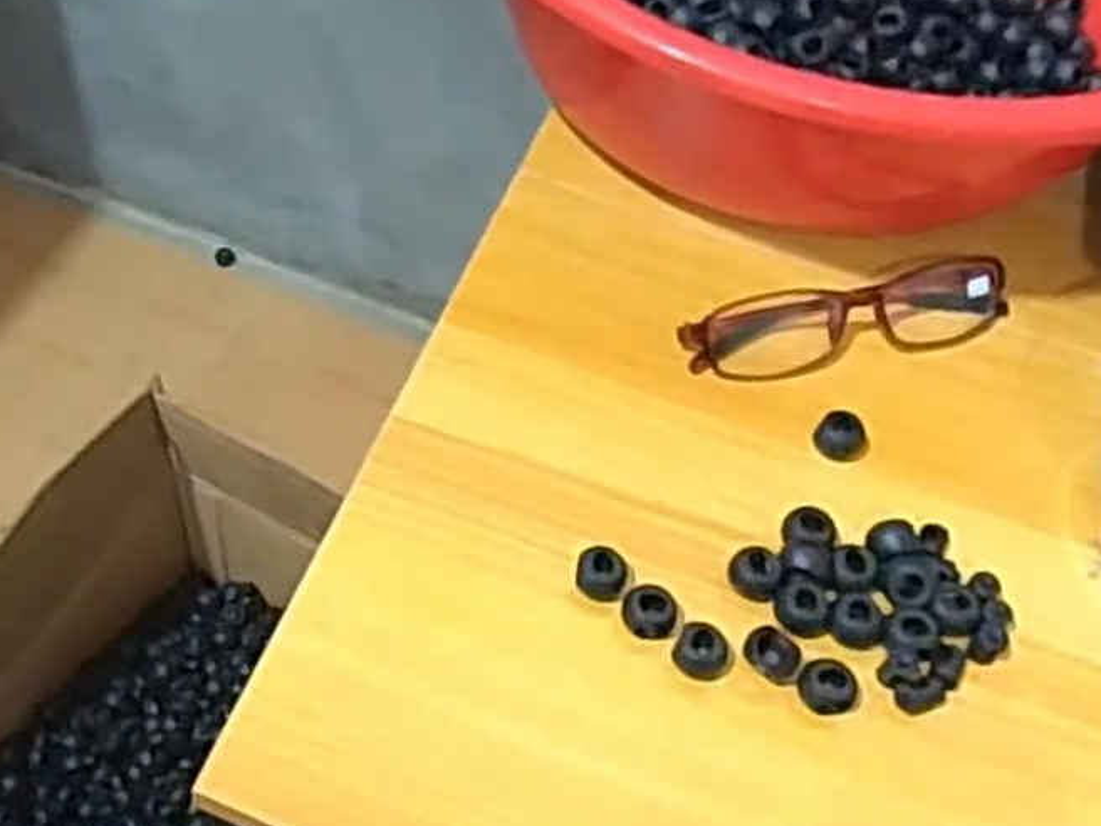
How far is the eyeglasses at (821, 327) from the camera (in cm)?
50.7
